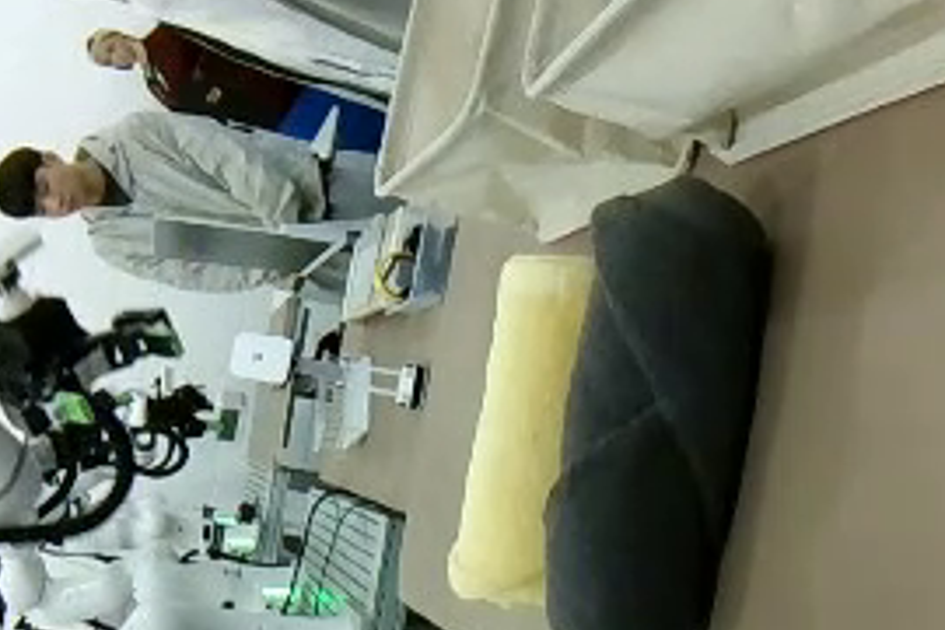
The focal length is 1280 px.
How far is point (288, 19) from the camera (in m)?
1.955
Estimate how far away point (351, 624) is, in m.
2.162
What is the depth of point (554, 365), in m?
0.745
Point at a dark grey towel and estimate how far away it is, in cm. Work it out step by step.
Location: (663, 379)
Edge pixels: (567, 401), (747, 430)
Size in the image = sqrt((747 - 567)**2 + (430 - 401)**2) = 182 px
Actual size ~ 8.4 cm
Depth = focal length * actual size / size in the image = 1280 * 8.4 / 182 = 59.1 cm
